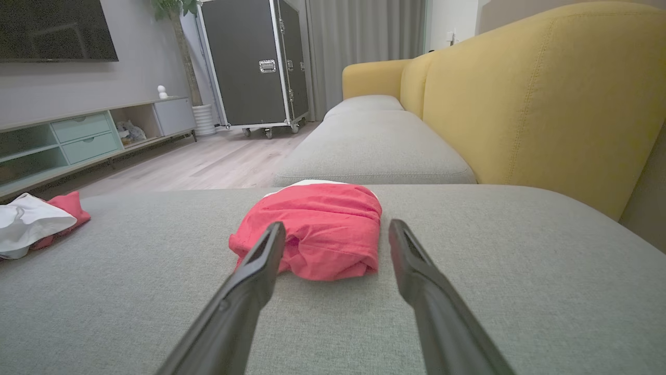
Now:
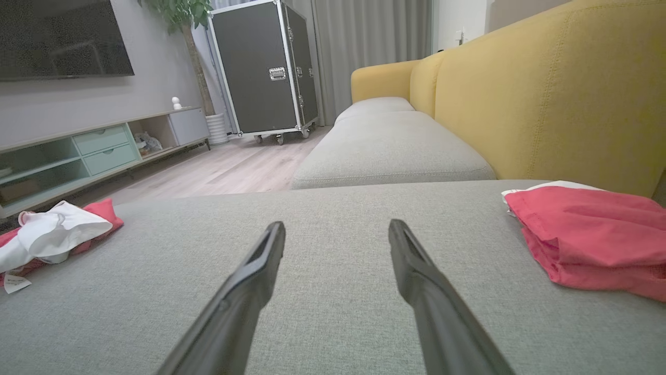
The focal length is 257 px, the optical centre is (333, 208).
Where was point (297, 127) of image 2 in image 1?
[287, 121]
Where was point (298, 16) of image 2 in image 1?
[290, 9]
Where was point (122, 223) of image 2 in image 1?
[88, 217]
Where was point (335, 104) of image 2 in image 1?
[326, 100]
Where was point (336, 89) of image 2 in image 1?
[328, 85]
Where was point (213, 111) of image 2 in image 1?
[200, 102]
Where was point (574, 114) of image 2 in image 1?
[553, 121]
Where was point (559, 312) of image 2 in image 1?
[518, 325]
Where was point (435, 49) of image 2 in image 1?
[427, 49]
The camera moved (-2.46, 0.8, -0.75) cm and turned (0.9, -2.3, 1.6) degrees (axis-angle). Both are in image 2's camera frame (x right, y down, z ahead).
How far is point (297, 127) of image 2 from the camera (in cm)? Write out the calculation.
Same point in image 1: (287, 121)
Lens distortion: small
Without the rotation = (287, 121) rotated by (-0.9, 2.3, -1.6) degrees = (295, 127)
Disparity in x = 295 - 297 = -2 px, too small to triangulate
Depth ≈ 270.2 cm
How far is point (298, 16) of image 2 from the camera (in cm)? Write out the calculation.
Same point in image 1: (290, 9)
Lens distortion: small
Without the rotation = (290, 9) rotated by (-0.9, 2.3, -1.6) degrees = (296, 18)
Disparity in x = 296 - 298 = -2 px, too small to triangulate
Depth ≈ 272.6 cm
